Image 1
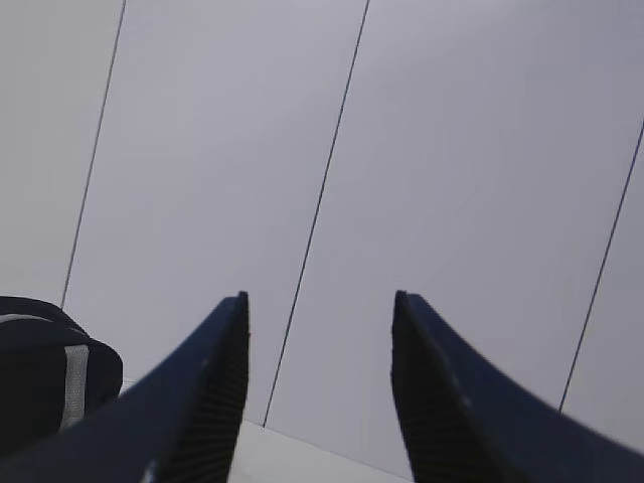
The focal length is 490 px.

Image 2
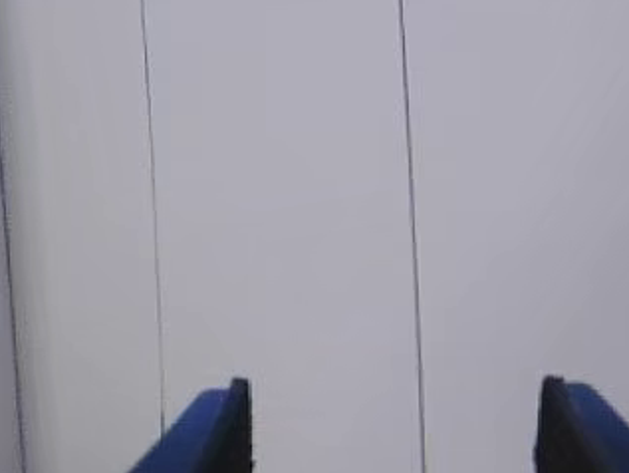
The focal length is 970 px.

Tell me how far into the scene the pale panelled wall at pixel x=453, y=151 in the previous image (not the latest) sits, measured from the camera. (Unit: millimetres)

671 millimeters.

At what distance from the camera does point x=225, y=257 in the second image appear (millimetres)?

1136 millimeters.

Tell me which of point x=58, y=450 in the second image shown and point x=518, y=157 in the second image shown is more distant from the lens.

Point x=58, y=450 in the second image shown.

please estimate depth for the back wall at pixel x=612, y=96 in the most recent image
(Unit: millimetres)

783 millimeters.

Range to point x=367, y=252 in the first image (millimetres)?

708 millimeters.

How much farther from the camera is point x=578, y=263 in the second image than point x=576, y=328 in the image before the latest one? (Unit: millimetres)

174 millimeters.

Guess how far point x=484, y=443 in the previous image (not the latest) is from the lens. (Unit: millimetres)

64 millimeters.

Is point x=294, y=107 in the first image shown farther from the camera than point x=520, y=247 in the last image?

No.

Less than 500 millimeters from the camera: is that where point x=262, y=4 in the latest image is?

No.

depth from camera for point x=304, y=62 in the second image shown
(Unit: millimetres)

1016 millimeters.

